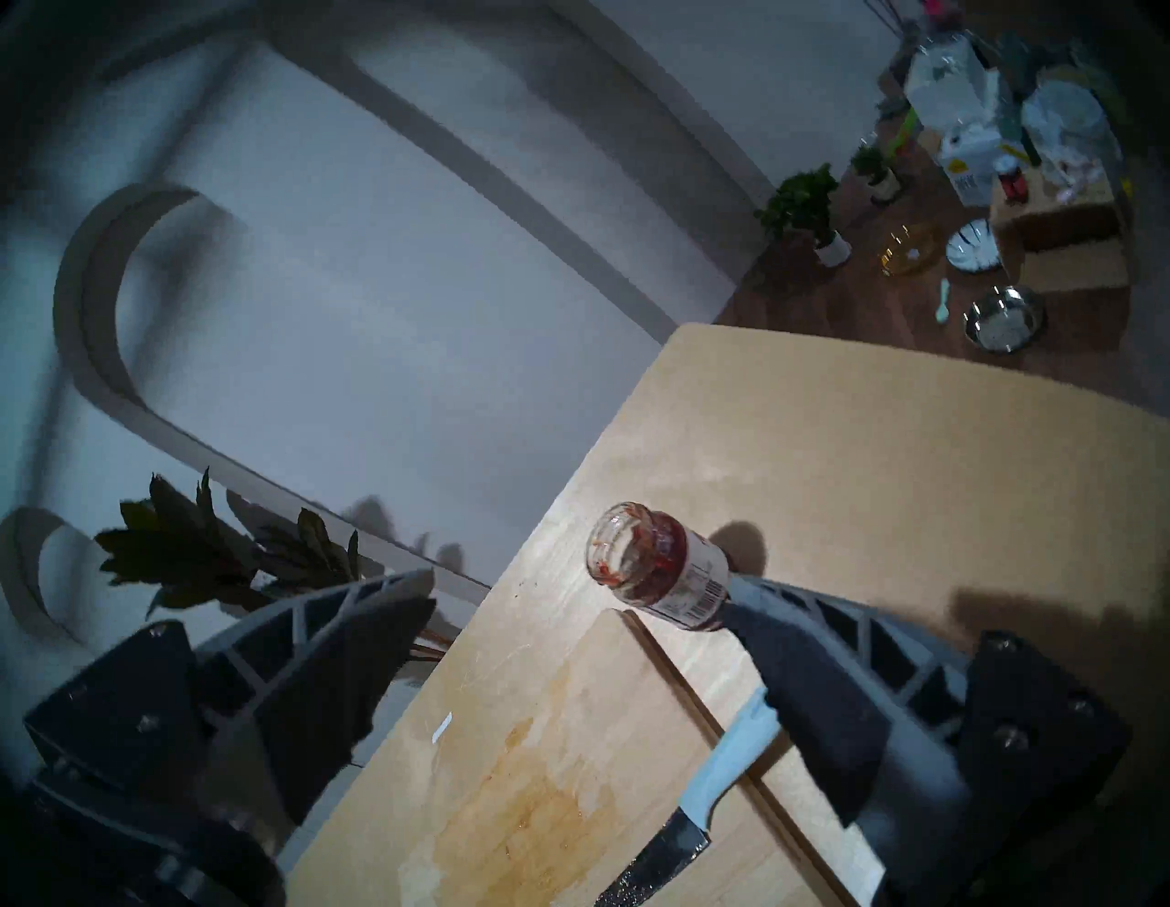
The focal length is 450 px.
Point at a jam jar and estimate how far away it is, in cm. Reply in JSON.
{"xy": [661, 571], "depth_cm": 23.8}
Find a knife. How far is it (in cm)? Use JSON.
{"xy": [728, 770], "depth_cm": 19.1}
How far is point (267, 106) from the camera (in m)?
1.095
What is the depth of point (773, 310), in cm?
165.1
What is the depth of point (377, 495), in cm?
175.0
